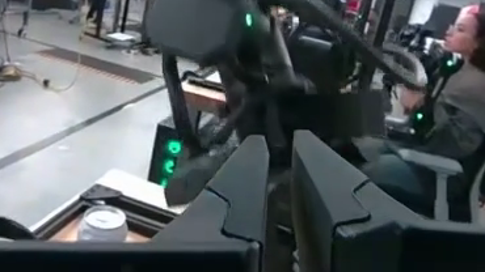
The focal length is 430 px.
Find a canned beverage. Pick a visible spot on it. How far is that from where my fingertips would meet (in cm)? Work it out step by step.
Where the fingertips would meet: at (267, 156), depth ≈ 11.0 cm
Canned beverage: at (104, 228), depth ≈ 55.3 cm
Forward = object depth - fingertip depth = 55.3 - 11.0 = 44.3 cm
Right of the fingertips ≈ -17.2 cm
Down from the fingertips ≈ 17.2 cm
Straight-line distance = √(forward² + right² + down²) = √(44.3² + (-17.2)² + 17.2²) = 50.5 cm
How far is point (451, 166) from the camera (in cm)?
163.5
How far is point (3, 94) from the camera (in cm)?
358.8
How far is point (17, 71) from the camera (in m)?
4.074
